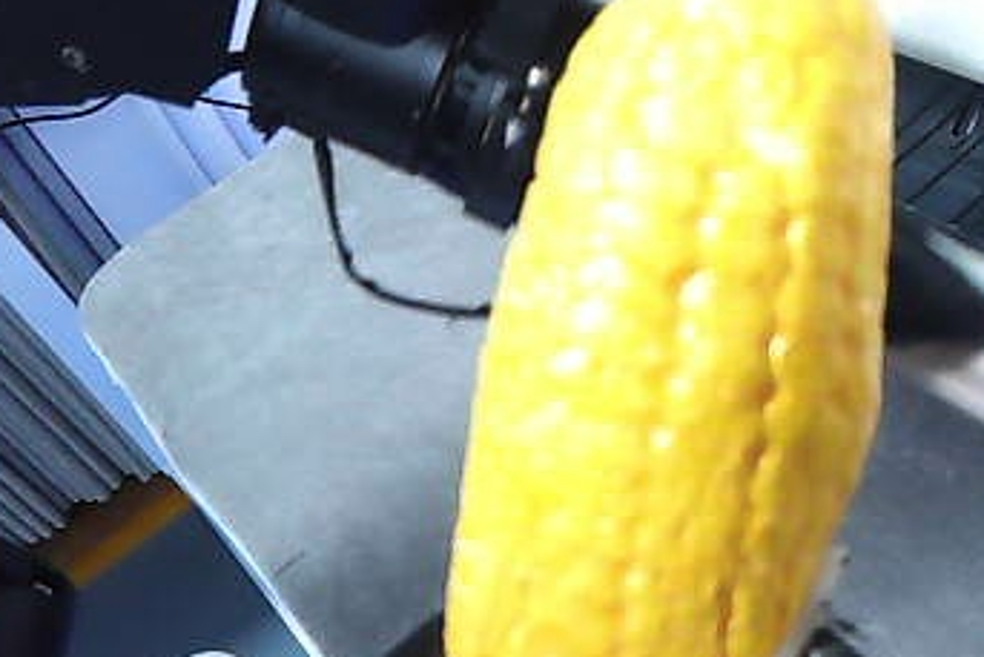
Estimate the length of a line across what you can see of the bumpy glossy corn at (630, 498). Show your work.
Real size ≈ 3.3 cm
Endpoints: (466, 474), (837, 528)
Apparent size = √((837 - 466)² + (528 - 474)²) = 375 px
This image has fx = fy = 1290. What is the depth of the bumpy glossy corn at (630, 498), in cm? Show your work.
Depth = focal length · real size / apparent size = 1290 · 3.3 / 375 = 11.4 cm
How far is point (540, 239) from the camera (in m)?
0.111
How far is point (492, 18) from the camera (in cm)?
30.0
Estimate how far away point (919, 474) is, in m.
0.545
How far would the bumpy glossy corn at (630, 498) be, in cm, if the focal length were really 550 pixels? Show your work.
Depth = focal length · real size / apparent size = 550 · 3.3 / 375 = 4.8 cm
